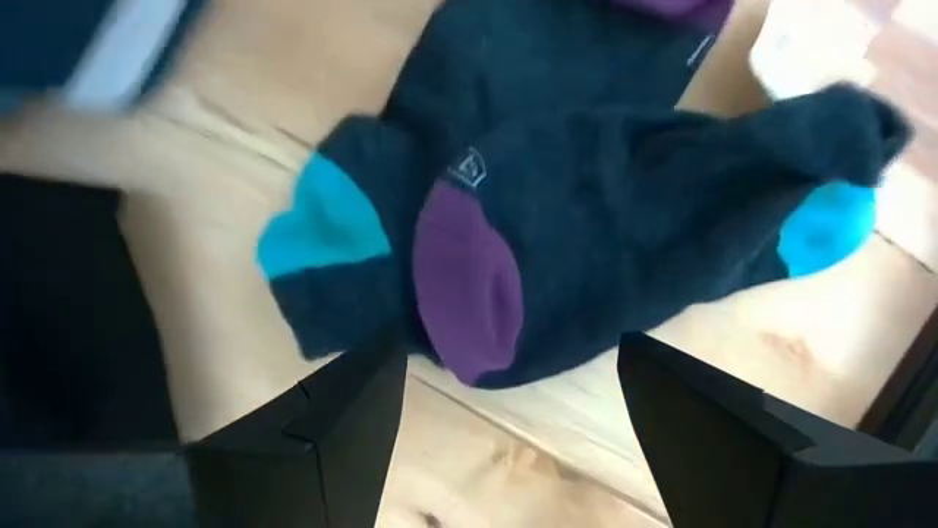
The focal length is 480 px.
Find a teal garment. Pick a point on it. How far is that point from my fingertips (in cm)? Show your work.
Where the fingertips would meet: at (518, 349), depth ≈ 10.9 cm
Teal garment: at (327, 233), depth ≈ 14.1 cm
Forward = object depth − fingertip depth = 14.1 − 10.9 = 3.2 cm
Right of the fingertips ≈ -5.3 cm
Down from the fingertips ≈ -2.9 cm
Straight-line distance = √(forward² + right² + down²) = √(3.2² + (-5.3)² + (-2.9)²) = 6.8 cm
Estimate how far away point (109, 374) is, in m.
0.143
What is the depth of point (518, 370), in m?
0.138
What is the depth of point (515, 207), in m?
0.132
